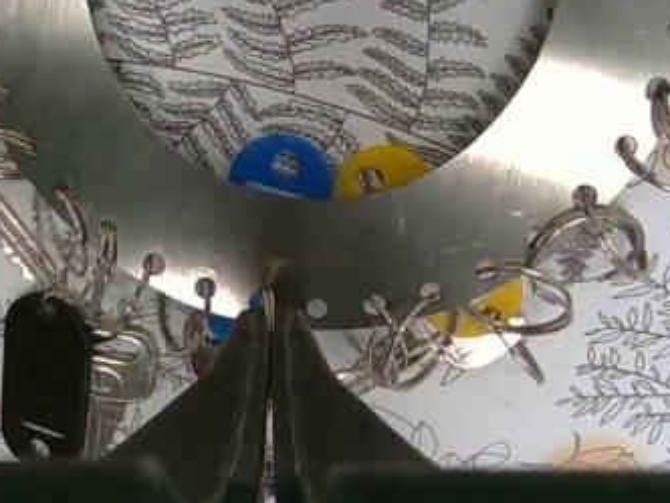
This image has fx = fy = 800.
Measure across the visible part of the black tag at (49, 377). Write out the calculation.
Physical size ≈ 2.2 cm
Opposite edges: (2, 375), (89, 379)
Apparent size = sqrt((89 - 2)^2 + (379 - 375)^2) = 87 px
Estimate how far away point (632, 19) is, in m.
0.144
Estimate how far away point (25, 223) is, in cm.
17.7
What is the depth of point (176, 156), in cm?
16.1
